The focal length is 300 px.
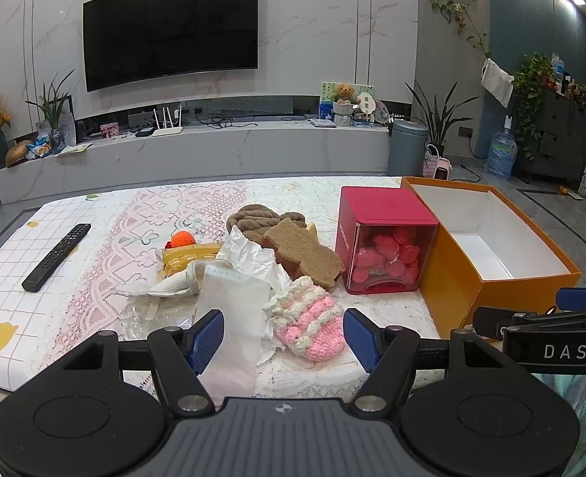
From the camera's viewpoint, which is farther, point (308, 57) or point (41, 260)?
point (308, 57)

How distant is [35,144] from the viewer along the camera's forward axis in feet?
5.075

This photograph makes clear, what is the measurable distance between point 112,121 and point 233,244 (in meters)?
2.026

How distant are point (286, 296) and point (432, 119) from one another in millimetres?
2060

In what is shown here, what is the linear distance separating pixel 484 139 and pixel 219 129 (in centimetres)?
221.6

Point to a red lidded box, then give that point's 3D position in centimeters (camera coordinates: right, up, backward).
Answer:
(383,244), at (11.8, -0.7, -38.1)

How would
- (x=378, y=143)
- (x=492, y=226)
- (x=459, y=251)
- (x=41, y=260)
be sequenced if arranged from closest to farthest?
(x=459, y=251) → (x=41, y=260) → (x=492, y=226) → (x=378, y=143)

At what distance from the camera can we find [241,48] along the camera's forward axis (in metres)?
1.569

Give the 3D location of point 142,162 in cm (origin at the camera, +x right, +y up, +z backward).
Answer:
(-94.8, 48.8, -171.2)

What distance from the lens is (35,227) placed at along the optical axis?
538 millimetres

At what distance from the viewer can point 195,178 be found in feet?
6.003

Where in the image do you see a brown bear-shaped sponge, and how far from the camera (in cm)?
[302,254], 40.3 cm

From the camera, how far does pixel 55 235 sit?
0.514 meters

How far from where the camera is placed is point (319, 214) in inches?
23.92

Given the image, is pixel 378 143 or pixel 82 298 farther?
pixel 378 143

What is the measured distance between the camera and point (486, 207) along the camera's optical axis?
0.519 meters

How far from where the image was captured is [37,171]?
1561mm

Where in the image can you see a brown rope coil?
(258, 217)

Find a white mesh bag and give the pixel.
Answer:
(234, 317)

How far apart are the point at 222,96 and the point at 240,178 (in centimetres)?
57.3

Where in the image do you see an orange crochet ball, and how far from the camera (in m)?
(182,240), 0.446 m

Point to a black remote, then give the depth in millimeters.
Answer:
(57, 252), 448 millimeters

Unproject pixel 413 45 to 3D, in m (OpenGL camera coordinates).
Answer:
(0.884, 1.395, -1.738)
